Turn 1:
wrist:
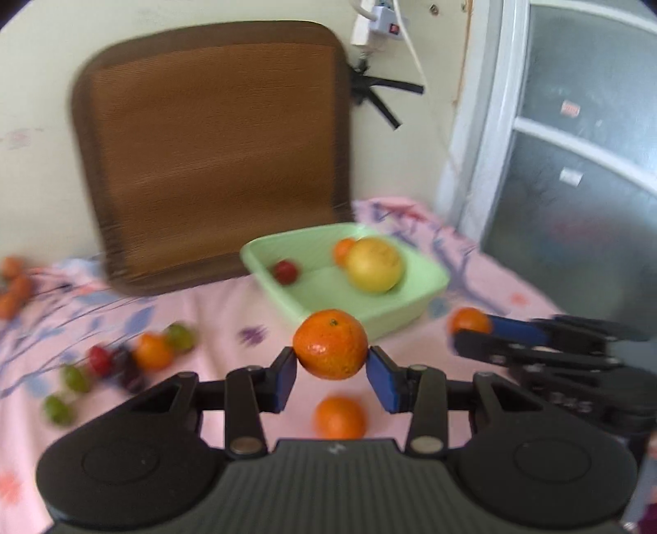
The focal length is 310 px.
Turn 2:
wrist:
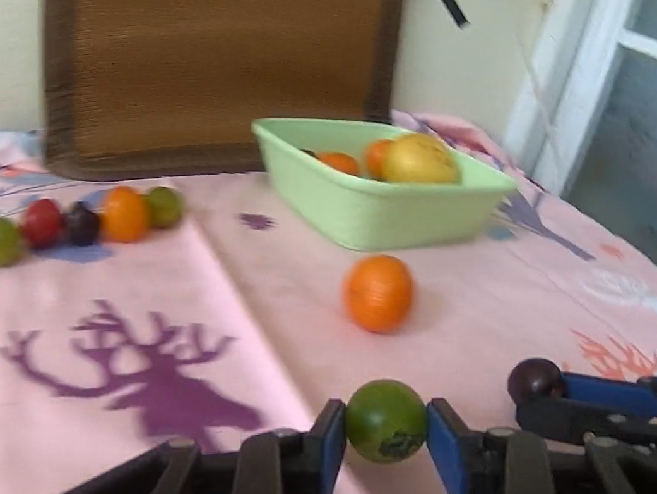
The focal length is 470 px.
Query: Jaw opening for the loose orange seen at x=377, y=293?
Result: I'd put it at 37 mm.
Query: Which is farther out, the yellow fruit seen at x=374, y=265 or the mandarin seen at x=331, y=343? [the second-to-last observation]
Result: The yellow fruit is the farther one.
